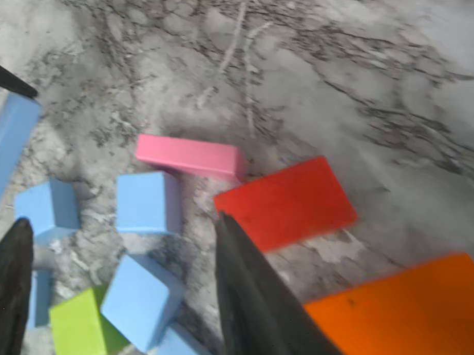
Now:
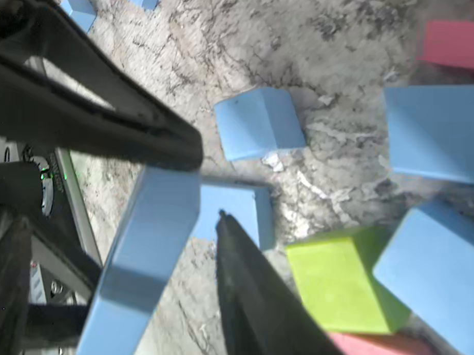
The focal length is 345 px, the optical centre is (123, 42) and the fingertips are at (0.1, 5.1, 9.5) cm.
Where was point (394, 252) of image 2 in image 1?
[114, 289]
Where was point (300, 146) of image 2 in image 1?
[75, 228]
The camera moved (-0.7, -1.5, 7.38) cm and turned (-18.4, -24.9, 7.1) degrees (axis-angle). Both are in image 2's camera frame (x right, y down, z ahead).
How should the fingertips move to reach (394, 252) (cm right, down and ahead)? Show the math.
Same point in image 1: (114, 289)
Lens distortion: small
Without the rotation = (114, 289) rotated by (18.4, 24.9, -7.1) degrees = (285, 153)
Parallax in x = 285 − 394 = -109 px
Pixels from centre = 285 − 123 = 162 px
Depth = (focal length × move right − pixels from centre × move ahead) / parallax = (345 × (-0.7) − 162 × 7.38) / (-109) = (-241.5 − 1195.56) / (-109) = -1437.06 / (-109) = 13.2 cm
Right of the camera ≈ 10.4 cm
Down from the camera ≈ 7.5 cm
Offset = (right, down, depth) − fingertips = (10.4, 7.5, 13.2) − (0.1, 5.1, 9.5) = (10.3, 2.4, 3.7) cm
Between the fingers? no
